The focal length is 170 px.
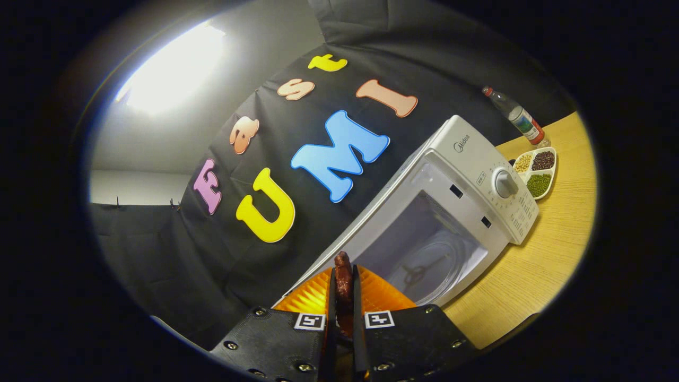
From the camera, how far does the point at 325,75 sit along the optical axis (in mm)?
753

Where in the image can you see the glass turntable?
[424,268]

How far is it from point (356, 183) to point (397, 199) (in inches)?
17.46

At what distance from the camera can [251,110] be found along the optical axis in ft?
2.777

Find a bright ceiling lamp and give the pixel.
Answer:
(175, 69)

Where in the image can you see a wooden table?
(551, 254)

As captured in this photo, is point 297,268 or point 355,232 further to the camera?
point 297,268

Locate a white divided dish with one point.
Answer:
(537, 171)

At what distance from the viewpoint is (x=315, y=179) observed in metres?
0.682

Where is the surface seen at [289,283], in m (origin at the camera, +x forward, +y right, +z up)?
(0.647, -0.237, -0.425)

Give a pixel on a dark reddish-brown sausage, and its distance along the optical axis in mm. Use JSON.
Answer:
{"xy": [342, 276], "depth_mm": 107}

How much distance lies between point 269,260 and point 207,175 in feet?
2.427

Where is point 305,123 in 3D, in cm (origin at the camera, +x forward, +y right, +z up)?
(73.0, -18.2, 39.6)

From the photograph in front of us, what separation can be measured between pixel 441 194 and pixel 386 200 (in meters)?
0.071

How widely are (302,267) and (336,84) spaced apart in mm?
1025

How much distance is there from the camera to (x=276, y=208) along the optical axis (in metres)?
0.707

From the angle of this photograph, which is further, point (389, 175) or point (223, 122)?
point (223, 122)

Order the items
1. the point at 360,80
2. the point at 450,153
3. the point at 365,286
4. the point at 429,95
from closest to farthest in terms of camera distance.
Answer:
the point at 365,286, the point at 450,153, the point at 429,95, the point at 360,80

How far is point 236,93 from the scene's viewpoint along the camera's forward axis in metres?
0.972

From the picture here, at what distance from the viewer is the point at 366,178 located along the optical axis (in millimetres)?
639

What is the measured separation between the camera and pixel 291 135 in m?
0.738

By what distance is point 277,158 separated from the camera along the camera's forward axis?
0.738m

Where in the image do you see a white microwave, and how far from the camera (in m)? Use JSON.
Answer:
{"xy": [467, 154], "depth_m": 0.157}
